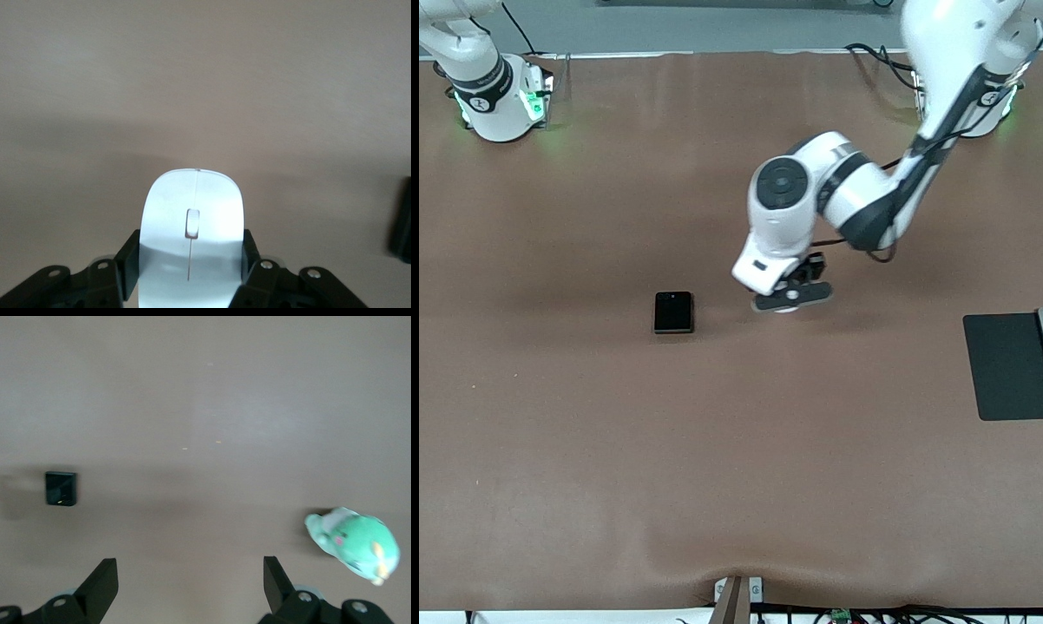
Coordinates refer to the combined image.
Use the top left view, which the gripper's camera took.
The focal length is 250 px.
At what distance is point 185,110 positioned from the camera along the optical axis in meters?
0.237

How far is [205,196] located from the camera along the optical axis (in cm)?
13.6

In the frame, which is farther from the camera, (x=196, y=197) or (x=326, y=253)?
(x=326, y=253)

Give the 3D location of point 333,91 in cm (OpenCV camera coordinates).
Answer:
(11.4, -5.9, 22.4)

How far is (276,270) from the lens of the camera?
4.32 inches

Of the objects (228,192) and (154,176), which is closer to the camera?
(228,192)

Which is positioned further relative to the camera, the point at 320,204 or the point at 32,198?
the point at 32,198

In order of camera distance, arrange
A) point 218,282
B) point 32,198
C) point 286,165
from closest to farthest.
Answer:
point 218,282, point 286,165, point 32,198

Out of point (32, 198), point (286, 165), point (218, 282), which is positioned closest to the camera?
point (218, 282)

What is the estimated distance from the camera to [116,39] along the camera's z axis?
9.13 inches

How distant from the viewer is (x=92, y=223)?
264mm

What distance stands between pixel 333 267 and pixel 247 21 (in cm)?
25.2

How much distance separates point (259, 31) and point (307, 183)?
0.482ft

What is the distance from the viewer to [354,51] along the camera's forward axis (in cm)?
21.7

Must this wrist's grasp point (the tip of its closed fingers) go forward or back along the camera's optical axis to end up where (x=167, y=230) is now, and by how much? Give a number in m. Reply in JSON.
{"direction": "back", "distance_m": 0.031}

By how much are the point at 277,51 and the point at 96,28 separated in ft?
0.556

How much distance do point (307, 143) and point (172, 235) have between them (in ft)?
0.525

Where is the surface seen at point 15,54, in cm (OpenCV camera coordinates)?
(-18.8, -10.0, 24.2)

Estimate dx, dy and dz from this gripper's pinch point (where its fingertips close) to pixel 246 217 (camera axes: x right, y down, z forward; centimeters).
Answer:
(4.9, -0.1, 8.5)

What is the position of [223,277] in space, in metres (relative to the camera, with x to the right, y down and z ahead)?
(0.009, 0.064, 0.131)

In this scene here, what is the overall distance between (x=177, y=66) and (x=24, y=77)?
154 mm

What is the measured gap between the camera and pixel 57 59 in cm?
23.9

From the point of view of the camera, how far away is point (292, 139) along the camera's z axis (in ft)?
0.766

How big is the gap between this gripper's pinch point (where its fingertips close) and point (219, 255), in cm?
3.8

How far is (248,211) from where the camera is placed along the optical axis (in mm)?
248

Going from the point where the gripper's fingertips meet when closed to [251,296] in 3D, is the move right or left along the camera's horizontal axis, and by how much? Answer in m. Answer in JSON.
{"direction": "right", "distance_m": 0.026}

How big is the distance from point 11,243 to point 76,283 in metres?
0.239
